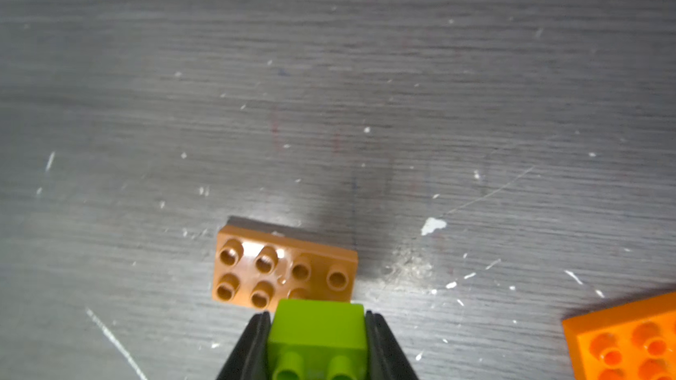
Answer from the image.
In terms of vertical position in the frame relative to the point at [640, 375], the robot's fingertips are further up.
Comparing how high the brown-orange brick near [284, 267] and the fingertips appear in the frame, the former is higher.
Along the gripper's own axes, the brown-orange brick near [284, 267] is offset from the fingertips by 1 in left, 0 in up and 1 in forward.
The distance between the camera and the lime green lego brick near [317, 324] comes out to 3 in.
